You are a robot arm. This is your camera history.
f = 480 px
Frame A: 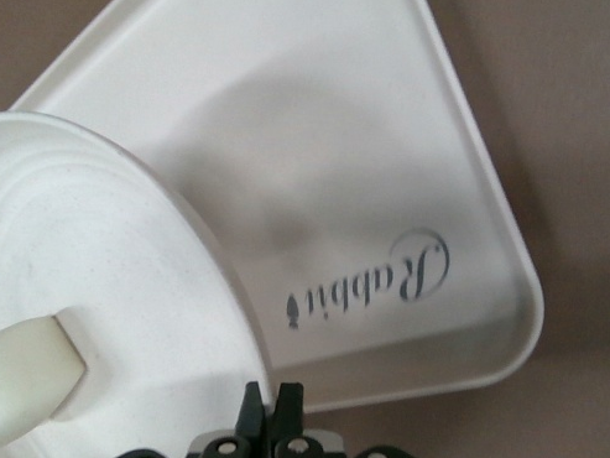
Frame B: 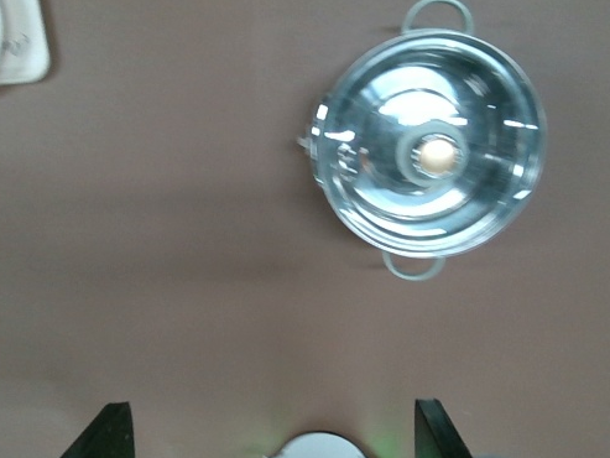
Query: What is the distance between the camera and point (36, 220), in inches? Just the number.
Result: 28.1
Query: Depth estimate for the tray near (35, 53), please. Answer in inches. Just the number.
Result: 25.4
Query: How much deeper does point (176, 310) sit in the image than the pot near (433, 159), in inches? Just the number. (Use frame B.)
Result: 9.0
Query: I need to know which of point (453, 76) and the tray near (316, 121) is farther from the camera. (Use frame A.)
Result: tray near (316, 121)
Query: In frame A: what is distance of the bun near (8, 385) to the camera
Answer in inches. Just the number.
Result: 7.7
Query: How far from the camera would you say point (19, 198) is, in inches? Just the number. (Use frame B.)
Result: 27.8
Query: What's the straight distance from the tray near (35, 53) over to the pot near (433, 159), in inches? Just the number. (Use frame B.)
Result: 21.5
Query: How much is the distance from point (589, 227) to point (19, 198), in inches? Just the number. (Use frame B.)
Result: 32.2
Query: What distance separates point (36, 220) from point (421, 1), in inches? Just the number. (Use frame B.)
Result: 24.4
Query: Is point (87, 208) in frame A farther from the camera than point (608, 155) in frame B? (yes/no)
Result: no
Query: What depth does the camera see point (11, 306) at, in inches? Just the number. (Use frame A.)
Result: 9.1
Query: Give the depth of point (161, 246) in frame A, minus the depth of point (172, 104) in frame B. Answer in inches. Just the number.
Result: -18.6
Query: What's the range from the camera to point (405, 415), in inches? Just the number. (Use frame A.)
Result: 8.5
